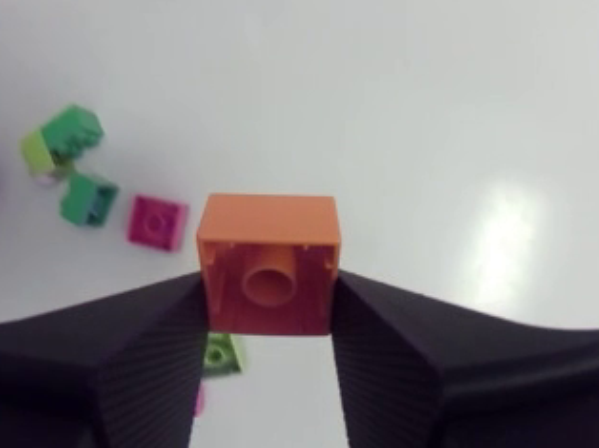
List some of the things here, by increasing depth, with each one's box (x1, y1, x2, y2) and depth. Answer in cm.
green toy brick: [21, 132, 72, 181]; 26.0 cm
magenta toy brick: [128, 194, 189, 252]; 26.3 cm

